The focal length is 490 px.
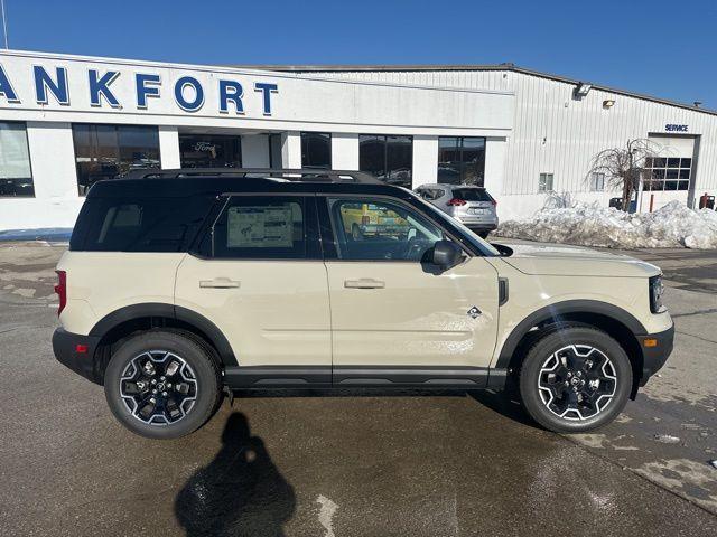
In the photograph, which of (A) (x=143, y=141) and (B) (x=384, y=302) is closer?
(B) (x=384, y=302)

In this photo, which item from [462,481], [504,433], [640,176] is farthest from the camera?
[640,176]

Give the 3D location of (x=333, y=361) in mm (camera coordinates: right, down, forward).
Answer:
(-183, 681, 3584)

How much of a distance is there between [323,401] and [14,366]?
10.9 feet

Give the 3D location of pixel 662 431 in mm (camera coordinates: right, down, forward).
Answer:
(2303, 1234, 3729)

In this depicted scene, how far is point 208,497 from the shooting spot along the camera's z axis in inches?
117

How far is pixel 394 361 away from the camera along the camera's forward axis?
358 centimetres

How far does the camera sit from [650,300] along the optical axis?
357 cm

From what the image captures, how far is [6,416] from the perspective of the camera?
3.96m

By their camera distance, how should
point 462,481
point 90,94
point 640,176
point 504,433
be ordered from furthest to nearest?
1. point 640,176
2. point 90,94
3. point 504,433
4. point 462,481

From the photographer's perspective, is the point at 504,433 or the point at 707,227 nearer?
the point at 504,433

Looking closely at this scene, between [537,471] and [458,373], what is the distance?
80 centimetres

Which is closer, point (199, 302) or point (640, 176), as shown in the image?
point (199, 302)

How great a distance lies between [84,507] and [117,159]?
14510 mm

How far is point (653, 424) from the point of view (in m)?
3.85

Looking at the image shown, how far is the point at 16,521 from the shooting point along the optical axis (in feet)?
8.95

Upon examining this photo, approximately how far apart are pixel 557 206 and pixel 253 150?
13.8m

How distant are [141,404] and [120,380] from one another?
0.23 metres

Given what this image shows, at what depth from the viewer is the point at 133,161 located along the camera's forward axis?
15.4m

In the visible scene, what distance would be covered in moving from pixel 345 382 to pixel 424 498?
0.98 metres

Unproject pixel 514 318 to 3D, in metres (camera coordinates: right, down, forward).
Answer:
(1.12, 0.36, 3.52)

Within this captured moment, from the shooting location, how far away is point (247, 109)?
1628 cm

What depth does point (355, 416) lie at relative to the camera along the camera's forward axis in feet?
13.1
